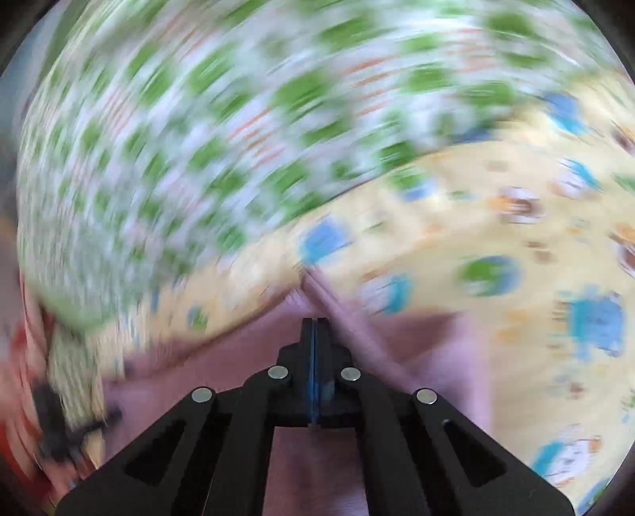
How far is it from the yellow printed sheet @ x=456, y=222 over to the green-squared cloth @ x=178, y=139?

19.8 centimetres

Which of the two, the green-squared cloth @ x=178, y=139 or the yellow printed sheet @ x=456, y=222, is further from the camera?

The green-squared cloth

At what distance from the camera does the surface at x=490, y=425 appear?

7.0 centimetres

Is it the surface at x=264, y=190 or the surface at x=462, y=195 that's farther from the camera?

The surface at x=264, y=190

Is it the case that the surface at x=162, y=434 is closer to the camera than the surface at x=110, y=210?

Yes

Looking at this photo, what's the depth of the surface at x=201, y=135?

15.0 centimetres

